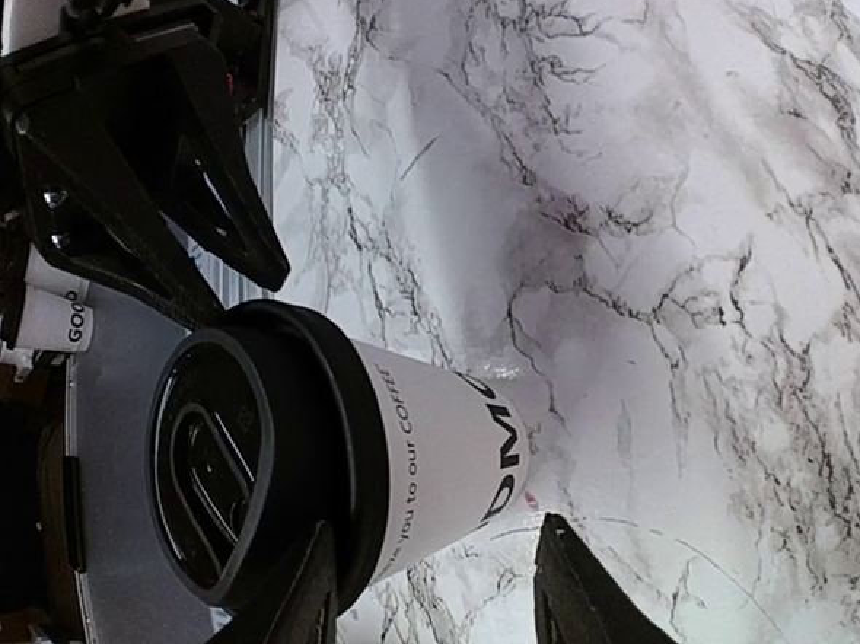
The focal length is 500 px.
On which side, left or right, of the fingers is the black lid seen at (266, 439)? left
